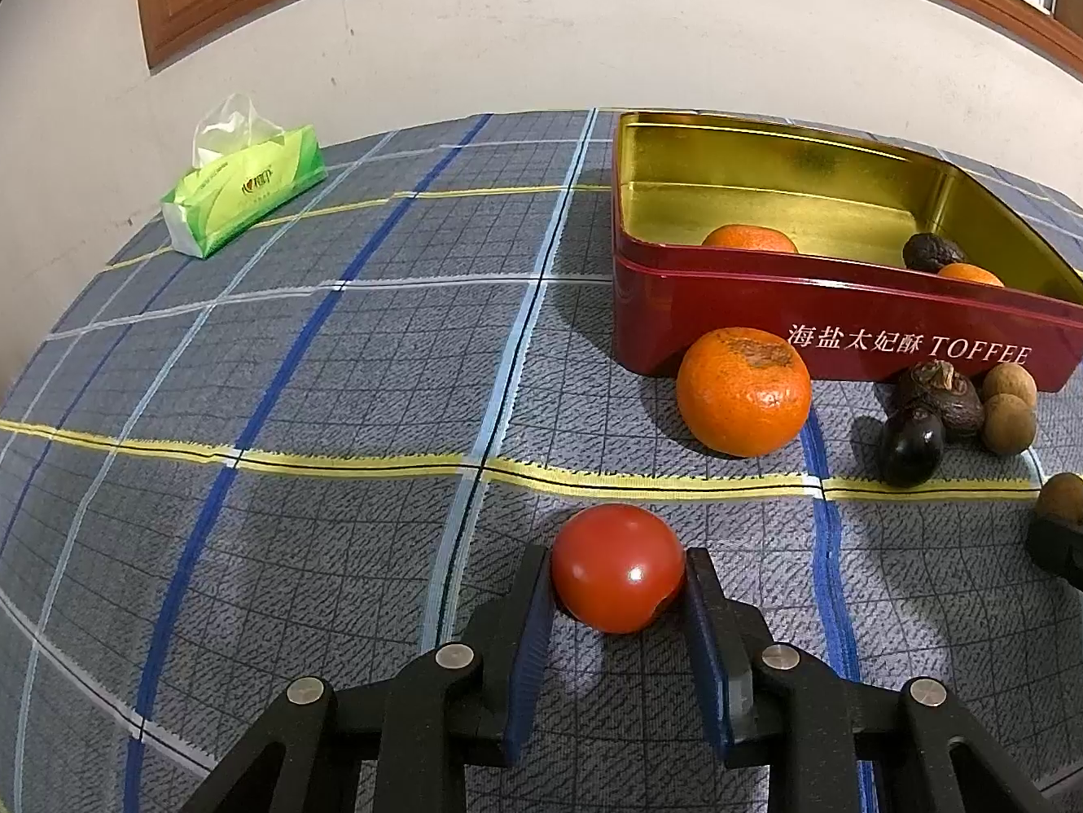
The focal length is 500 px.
<question>For grasp planning, which is the physically smaller object: the red tomato at (618, 558) or the mandarin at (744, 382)?</question>
<answer>The red tomato.</answer>
<question>Which way must the dark fruit at (912, 441) move to reach the mandarin, left or right?</question>
<answer>Left.</answer>
<question>Horizontally in the photo, is the path from the dark fruit at (912, 441) to the red tomato at (618, 558) to the right or to the left?</question>
<answer>Left.</answer>
<question>Toward the red tomato at (618, 558) in the image: is the mandarin moved up or down?</question>
<answer>Down.</answer>
